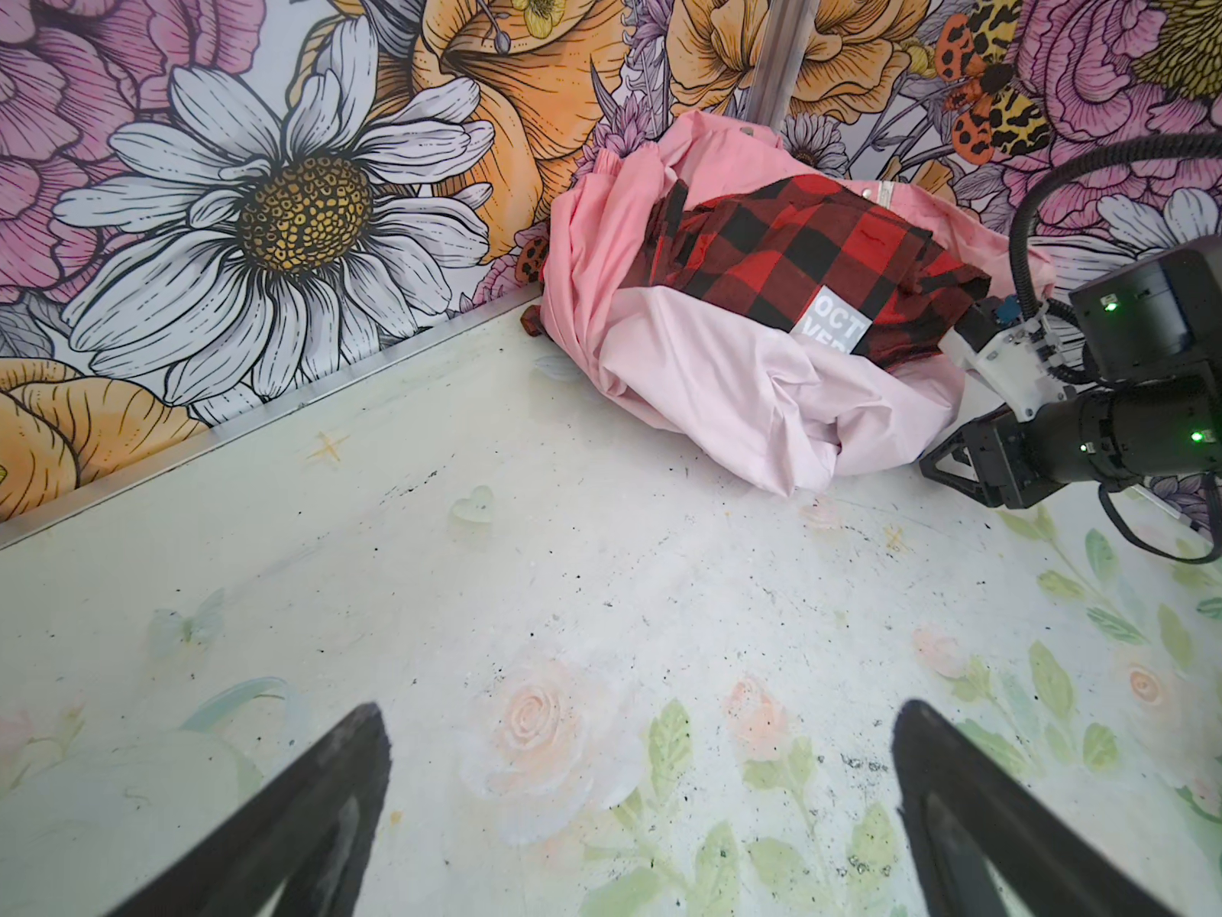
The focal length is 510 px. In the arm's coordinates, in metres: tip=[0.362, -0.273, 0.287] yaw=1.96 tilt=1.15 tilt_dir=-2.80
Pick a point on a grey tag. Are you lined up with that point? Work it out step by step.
Grey tag: pixel (832, 322)
Spot straight below the gripper: (591, 844)
Gap right in the picture ≈ 0.180 m
Gap up in the picture ≈ 0.323 m
Picture right, in the arm's axes = (cos(yaw), sin(yaw)) = (cos(1.96), sin(1.96)) = (-0.379, 0.925)
Picture up, in the arm's axes = (-sin(yaw), cos(yaw)) = (-0.925, -0.379)
Move = gap right × picture right + gap up × picture up = 0.180 × (-0.379, 0.925) + 0.323 × (-0.925, -0.379) = (-0.367, 0.044) m
New position = tip + move = (0.362, -0.273) + (-0.367, 0.044) = (-0.005, -0.229) m
Length of the move = √((-0.367)² + 0.044²) = 0.370 m
Lined up (within 0.02 m)? 0.370 ≥ 0.02, so no
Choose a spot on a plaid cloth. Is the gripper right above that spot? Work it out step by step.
Plaid cloth: pixel (751, 253)
Spot straight below the gripper: (591, 844)
Gap right in the picture ≈ 0.114 m
Gap up in the picture ≈ 0.384 m
Picture right, in the arm's axes = (cos(yaw), sin(yaw)) = (cos(1.96), sin(1.96)) = (-0.379, 0.925)
Picture up, in the arm's axes = (-sin(yaw), cos(yaw)) = (-0.925, -0.379)
Move = gap right × picture right + gap up × picture up = 0.114 × (-0.379, 0.925) + 0.384 × (-0.925, -0.379) = (-0.398, -0.040) m
New position = tip + move = (0.362, -0.273) + (-0.398, -0.040) = (-0.036, -0.313) m
Length of the move = √((-0.398)² + (-0.040)²) = 0.400 m
Lined up (within 0.02 m)? 0.400 ≥ 0.02, so no
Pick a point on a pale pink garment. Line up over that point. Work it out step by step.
Pale pink garment: pixel (792, 412)
Spot straight below the gripper: (591, 844)
Gap right in the picture ≈ 0.138 m
Gap up in the picture ≈ 0.248 m
Picture right, in the arm's axes = (cos(yaw), sin(yaw)) = (cos(1.96), sin(1.96)) = (-0.379, 0.925)
Picture up, in the arm's axes = (-sin(yaw), cos(yaw)) = (-0.925, -0.379)
Move = gap right × picture right + gap up × picture up = 0.138 × (-0.379, 0.925) + 0.248 × (-0.925, -0.379) = (-0.282, 0.034) m
New position = tip + move = (0.362, -0.273) + (-0.282, 0.034) = (0.080, -0.239) m
Length of the move = √((-0.282)² + 0.034²) = 0.284 m
Lined up already (within 0.02 m)? 0.284 ≥ 0.02, so no
